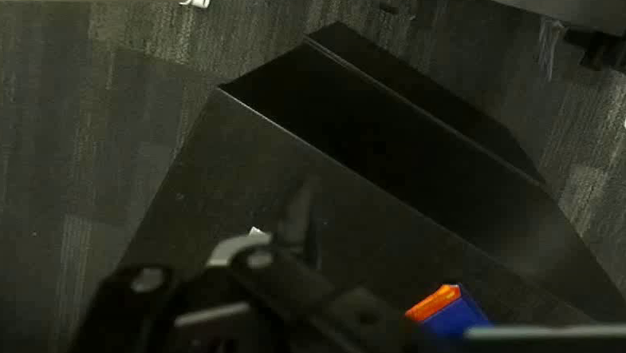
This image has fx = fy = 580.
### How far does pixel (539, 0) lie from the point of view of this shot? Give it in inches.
Somewhere near 20 in.

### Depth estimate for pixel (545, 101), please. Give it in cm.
It's roughly 142 cm from the lens.

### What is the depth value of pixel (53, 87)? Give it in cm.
Estimated at 171 cm.

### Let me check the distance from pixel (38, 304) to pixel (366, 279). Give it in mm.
I get 1674 mm.

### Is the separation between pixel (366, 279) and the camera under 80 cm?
Yes

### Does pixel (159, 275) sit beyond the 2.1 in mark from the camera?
Yes

